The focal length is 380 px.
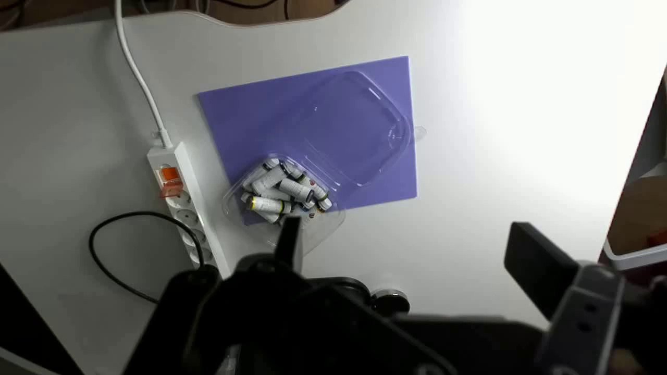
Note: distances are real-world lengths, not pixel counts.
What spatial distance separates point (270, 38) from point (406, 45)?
20.2 cm

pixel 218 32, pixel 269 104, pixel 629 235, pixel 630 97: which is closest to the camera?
pixel 218 32

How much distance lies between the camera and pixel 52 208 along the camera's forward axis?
681mm

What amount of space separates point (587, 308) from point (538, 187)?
0.720 metres

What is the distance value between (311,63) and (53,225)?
556mm

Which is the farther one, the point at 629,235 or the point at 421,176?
the point at 629,235

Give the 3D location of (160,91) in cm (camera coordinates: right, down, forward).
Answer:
(-26.8, -15.1, 58.6)

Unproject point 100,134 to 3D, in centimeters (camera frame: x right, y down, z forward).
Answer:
(-37.7, -9.0, 61.7)

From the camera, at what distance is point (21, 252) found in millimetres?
725

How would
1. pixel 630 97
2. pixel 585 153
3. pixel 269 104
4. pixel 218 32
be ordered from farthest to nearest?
pixel 585 153, pixel 630 97, pixel 269 104, pixel 218 32

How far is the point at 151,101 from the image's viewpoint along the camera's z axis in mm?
571

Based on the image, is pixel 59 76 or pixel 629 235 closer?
pixel 59 76

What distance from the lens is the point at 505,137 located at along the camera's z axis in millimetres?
671

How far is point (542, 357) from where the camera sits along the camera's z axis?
0.074 m

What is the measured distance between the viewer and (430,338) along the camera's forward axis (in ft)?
0.297

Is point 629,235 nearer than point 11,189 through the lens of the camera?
No

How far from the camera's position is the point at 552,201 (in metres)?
0.754

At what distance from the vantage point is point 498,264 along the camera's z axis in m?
0.833

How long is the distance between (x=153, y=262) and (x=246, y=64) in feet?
1.449

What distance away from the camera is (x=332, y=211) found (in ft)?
2.362

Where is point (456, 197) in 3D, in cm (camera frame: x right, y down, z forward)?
(23.2, 1.5, 73.0)

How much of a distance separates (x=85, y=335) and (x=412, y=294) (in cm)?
73.4

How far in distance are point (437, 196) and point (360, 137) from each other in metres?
0.199
